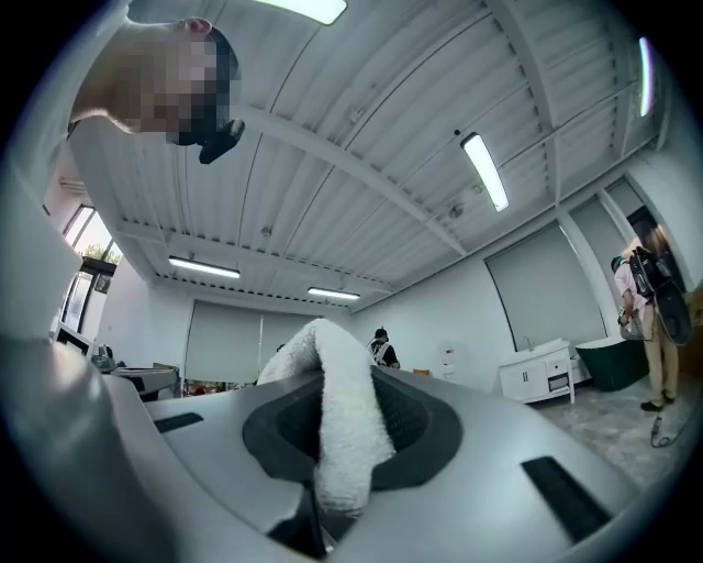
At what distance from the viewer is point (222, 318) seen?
3.627 metres

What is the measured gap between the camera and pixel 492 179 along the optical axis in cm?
132.6

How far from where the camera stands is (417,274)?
3.846 meters

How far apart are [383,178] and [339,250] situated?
1481 mm

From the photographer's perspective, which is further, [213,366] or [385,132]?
[213,366]

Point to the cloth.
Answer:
(342, 424)

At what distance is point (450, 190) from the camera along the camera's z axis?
1907 millimetres

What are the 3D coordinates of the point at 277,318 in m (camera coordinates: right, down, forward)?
(-2.279, 1.062, 4.543)

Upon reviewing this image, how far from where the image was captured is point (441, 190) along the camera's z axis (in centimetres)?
191.1

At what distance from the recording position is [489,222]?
8.070 feet

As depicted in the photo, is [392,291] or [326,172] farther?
[392,291]

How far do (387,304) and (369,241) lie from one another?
7.981 feet

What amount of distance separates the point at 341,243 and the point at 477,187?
210.8 centimetres

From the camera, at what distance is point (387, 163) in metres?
1.568

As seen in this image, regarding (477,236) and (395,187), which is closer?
(395,187)

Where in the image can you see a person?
(648, 304)

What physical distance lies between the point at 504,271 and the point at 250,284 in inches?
216.54

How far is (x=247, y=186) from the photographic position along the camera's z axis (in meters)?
1.564

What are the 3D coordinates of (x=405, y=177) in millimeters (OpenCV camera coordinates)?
(605, -1245, 1735)
